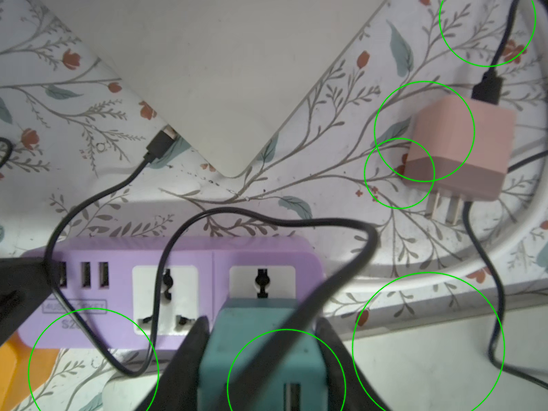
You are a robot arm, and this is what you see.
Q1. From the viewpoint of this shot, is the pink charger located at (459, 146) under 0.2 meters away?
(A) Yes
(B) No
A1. A

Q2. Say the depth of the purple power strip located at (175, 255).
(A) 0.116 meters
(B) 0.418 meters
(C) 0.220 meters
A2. A

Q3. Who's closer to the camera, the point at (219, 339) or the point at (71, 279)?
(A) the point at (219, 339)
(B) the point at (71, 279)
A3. A

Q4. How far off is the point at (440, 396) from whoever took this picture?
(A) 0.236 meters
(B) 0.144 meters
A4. B

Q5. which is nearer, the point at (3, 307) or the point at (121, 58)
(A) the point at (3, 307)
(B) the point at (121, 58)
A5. A

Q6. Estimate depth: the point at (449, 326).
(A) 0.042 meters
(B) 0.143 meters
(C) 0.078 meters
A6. B

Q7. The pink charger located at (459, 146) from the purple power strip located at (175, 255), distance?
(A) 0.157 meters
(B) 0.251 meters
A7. A

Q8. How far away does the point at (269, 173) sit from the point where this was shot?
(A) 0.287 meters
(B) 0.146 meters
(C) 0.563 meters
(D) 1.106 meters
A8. B

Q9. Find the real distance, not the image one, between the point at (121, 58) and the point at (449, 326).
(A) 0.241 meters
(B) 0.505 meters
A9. A

